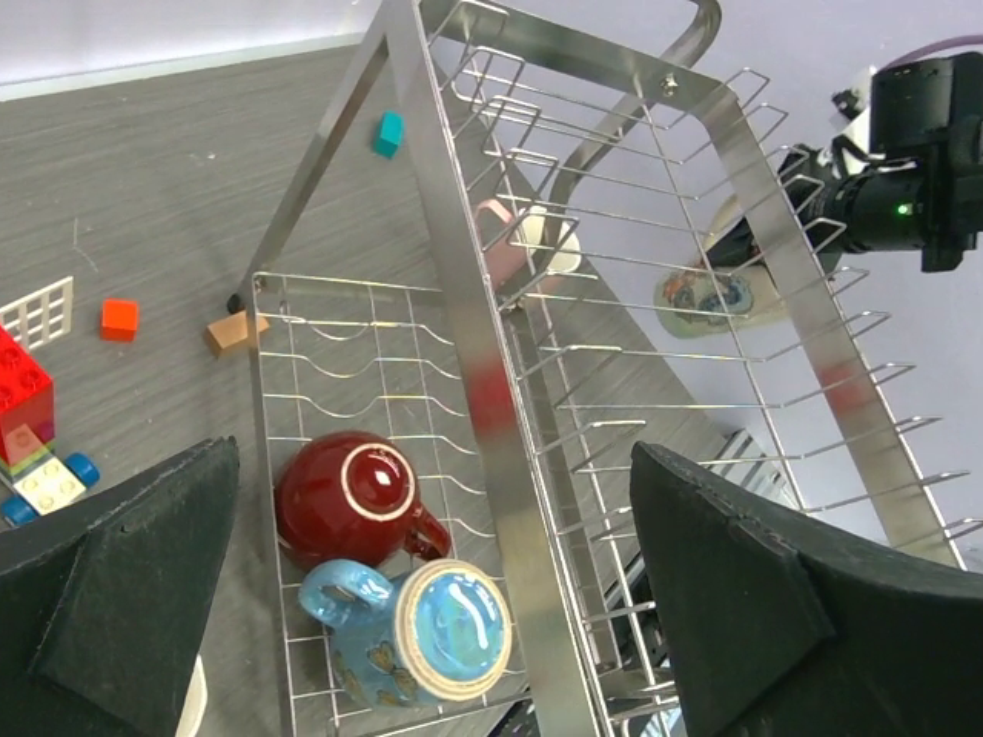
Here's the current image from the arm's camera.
Turning the picture 90 degrees anticlockwise into portrait, which half would hold the handle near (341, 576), the bottom or top?
Answer:
bottom
Would a small pan to the left move the handle closer to the edge of the picture?
Answer:
no
